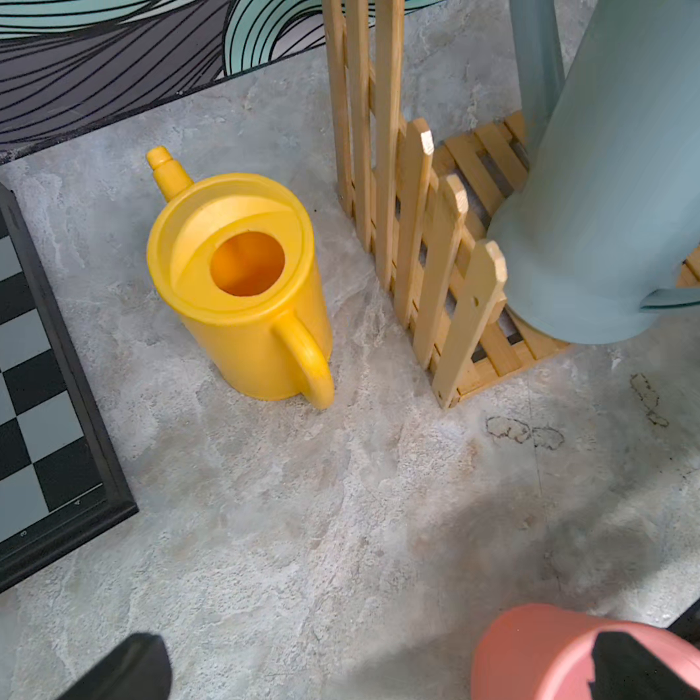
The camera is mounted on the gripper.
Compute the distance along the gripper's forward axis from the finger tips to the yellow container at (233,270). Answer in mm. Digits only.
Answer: 210
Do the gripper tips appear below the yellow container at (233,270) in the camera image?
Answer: yes
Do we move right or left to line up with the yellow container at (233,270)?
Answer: left
